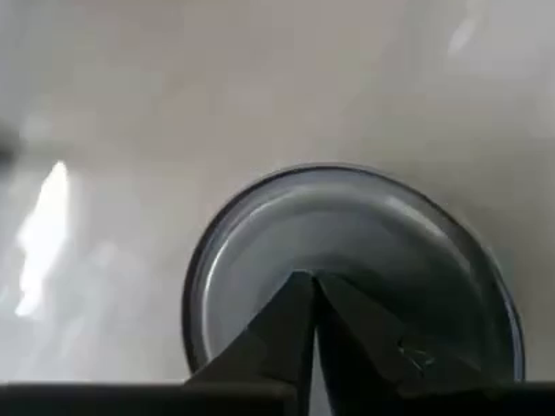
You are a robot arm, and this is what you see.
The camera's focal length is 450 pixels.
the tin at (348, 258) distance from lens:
0.122 m
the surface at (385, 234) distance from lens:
0.118 m
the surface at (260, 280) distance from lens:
0.129 m
